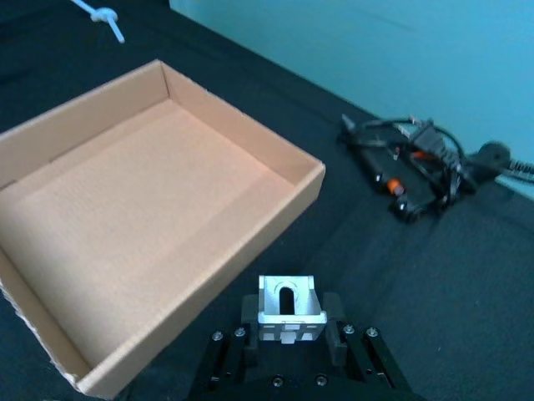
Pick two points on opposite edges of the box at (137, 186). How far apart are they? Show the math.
Actual span ≈ 21.1 cm
Edge pixels: (15, 307), (224, 102)
Span in the image = sqrt((224 - 15)^2 + (307 - 102)^2) = 293 px
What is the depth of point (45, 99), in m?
0.341
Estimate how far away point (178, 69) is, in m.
0.382
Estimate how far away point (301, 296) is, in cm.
16.7
